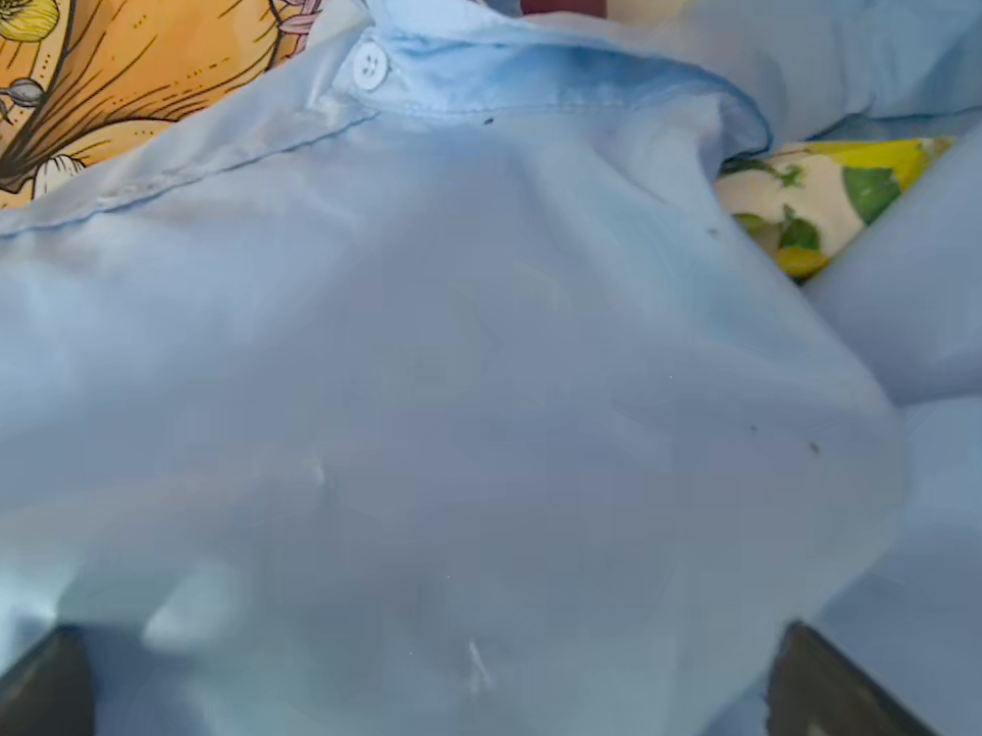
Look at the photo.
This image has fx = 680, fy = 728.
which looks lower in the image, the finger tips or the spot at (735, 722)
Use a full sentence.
The spot at (735, 722) is lower in the image.

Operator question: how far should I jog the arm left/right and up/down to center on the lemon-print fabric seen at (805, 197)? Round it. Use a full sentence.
The move is 10 centimeters to the right and 2 centimeters up.

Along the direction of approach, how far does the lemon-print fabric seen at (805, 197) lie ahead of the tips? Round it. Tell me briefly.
Something like 11 centimeters.

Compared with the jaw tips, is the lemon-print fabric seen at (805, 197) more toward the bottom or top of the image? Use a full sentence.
The lemon-print fabric seen at (805, 197) is closer to the top edge than the jaw tips.

